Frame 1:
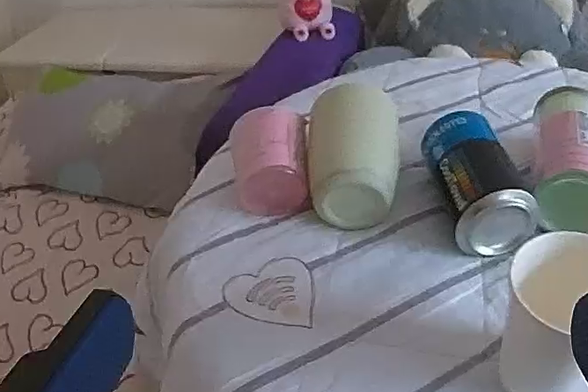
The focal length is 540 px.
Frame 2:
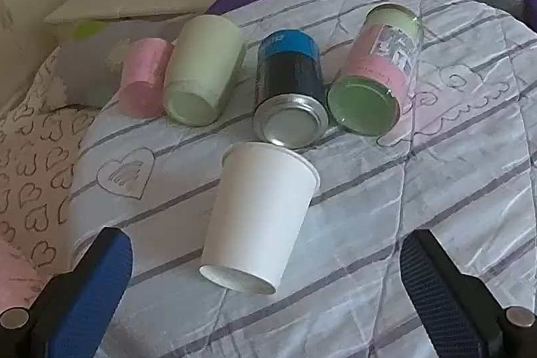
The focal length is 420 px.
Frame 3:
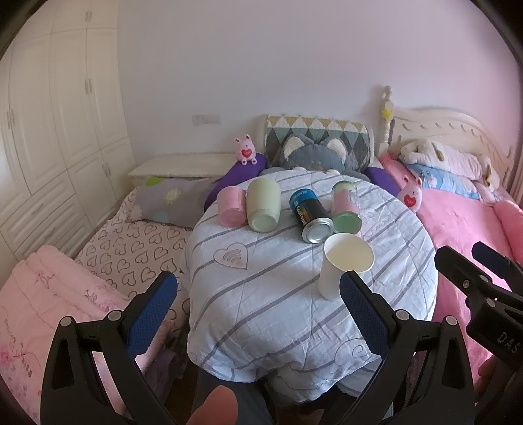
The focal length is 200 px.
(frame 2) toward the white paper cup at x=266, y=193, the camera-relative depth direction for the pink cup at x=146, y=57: closer
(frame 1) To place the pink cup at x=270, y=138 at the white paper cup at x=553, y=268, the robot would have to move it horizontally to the right in the image.
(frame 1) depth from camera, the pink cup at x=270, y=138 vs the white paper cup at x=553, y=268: farther
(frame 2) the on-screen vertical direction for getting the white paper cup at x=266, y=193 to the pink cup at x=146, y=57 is up
